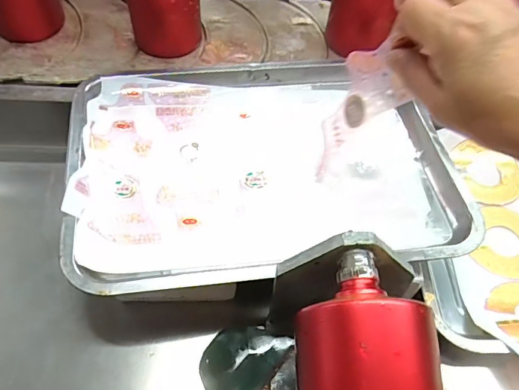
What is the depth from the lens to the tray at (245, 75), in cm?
40.9
